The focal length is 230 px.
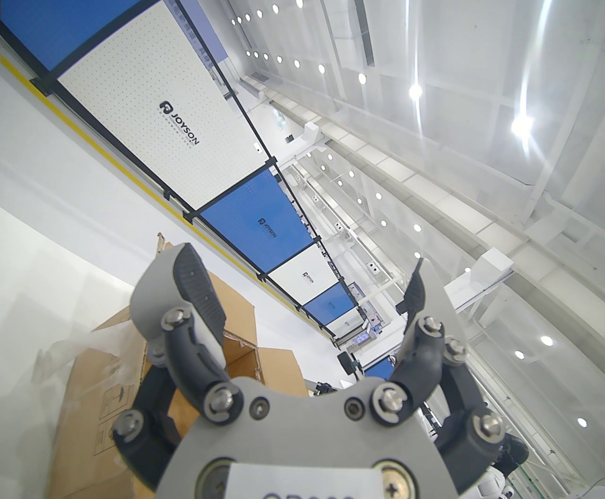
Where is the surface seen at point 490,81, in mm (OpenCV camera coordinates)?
(3669, -3397, 4175)

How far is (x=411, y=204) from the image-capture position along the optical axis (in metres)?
7.24

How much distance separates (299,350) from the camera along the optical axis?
3.32 meters

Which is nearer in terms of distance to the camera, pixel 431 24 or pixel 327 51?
pixel 431 24

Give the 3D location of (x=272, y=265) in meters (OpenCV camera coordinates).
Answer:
(-0.554, 0.260, 3.583)

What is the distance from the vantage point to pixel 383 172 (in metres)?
7.55

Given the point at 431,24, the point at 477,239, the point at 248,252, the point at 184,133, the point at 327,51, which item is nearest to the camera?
the point at 184,133

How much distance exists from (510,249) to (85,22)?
26.096ft

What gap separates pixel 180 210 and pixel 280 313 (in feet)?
6.66

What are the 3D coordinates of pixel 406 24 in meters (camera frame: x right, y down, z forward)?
(2.174, -5.001, 4.638)

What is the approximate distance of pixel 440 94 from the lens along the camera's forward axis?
17.101ft

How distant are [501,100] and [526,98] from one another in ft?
1.60

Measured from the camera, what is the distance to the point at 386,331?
5999mm

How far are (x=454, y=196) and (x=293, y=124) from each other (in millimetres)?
6405

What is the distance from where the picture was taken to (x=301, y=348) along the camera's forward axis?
3.44 meters

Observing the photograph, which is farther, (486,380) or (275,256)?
(486,380)

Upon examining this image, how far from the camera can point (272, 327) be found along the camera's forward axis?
2.94 metres

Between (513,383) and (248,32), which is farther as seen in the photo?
(248,32)

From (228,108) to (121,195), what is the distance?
1177 mm

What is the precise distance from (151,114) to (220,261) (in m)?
1.55

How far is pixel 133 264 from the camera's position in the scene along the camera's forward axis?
1.40 m

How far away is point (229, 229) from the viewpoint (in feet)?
9.30

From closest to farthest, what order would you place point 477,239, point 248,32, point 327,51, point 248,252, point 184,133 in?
point 184,133
point 248,252
point 477,239
point 327,51
point 248,32
